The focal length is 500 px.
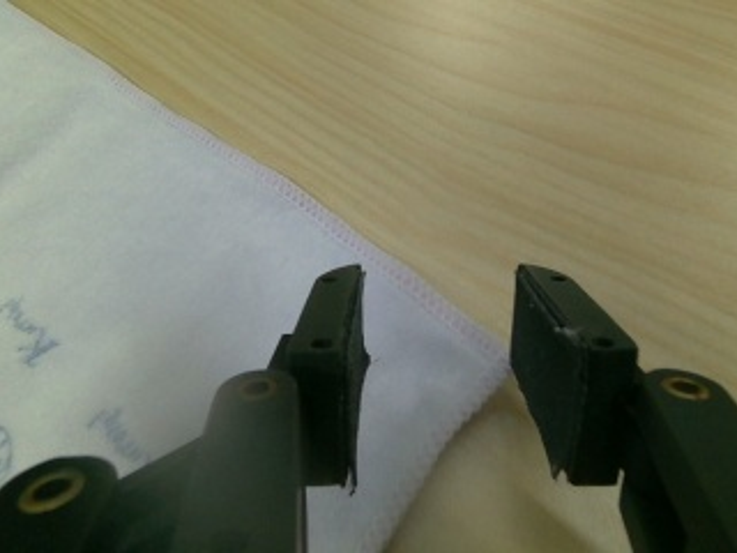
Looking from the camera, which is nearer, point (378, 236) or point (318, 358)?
point (318, 358)

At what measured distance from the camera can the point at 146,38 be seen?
0.725ft

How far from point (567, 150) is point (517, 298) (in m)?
0.084

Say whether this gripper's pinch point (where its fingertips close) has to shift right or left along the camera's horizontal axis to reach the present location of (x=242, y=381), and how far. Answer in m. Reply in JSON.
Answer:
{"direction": "left", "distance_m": 0.032}

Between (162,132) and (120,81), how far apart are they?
4.0 centimetres

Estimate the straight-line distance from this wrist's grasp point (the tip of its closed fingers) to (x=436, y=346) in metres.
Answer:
0.012

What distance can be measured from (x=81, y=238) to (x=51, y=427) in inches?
2.47

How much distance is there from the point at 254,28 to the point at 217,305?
12.9cm

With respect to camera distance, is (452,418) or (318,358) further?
(452,418)

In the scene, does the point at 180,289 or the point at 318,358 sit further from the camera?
the point at 180,289

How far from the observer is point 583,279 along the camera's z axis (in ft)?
0.448

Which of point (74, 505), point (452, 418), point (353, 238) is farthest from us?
point (353, 238)

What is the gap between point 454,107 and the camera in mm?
174

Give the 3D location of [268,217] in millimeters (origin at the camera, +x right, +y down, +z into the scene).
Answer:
(-32, -19, 163)

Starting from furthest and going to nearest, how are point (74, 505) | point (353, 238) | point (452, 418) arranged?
point (353, 238) > point (452, 418) > point (74, 505)

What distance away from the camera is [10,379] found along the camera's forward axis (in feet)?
0.492

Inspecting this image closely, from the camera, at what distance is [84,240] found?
0.556 ft

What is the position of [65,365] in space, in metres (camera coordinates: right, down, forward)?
(-0.087, 0.026, 0.149)

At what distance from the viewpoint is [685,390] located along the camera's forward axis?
6.6 cm

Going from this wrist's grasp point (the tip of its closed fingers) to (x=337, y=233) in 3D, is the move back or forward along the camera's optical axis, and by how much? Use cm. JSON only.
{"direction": "forward", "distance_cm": 4.5}

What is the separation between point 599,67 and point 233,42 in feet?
0.475

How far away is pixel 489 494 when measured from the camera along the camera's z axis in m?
0.117

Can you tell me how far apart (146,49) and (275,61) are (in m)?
0.061

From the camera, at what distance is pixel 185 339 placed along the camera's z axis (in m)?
0.147

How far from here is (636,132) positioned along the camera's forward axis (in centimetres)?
15.7

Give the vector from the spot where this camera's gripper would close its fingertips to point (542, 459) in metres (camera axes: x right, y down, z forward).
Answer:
(0.027, 0.038, 0.007)

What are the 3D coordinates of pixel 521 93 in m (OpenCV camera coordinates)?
(0.054, -0.064, 0.172)
